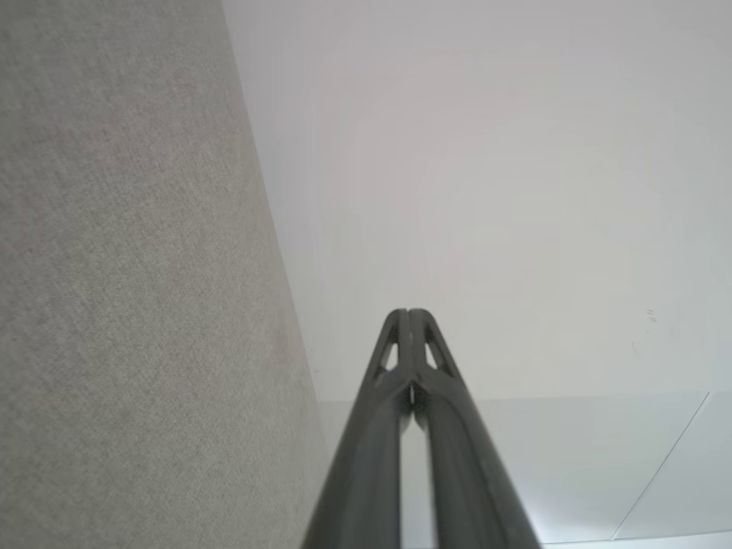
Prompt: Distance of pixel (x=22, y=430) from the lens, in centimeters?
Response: around 15.2 cm

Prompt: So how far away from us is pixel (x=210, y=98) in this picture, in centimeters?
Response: around 28.6 cm

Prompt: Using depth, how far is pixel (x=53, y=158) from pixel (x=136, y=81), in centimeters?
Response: around 7.2 cm

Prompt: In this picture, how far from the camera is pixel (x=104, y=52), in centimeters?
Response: around 18.6 cm

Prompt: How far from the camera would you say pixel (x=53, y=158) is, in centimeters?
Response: around 16.3 cm

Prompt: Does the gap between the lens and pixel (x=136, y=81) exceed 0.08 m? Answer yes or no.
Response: yes

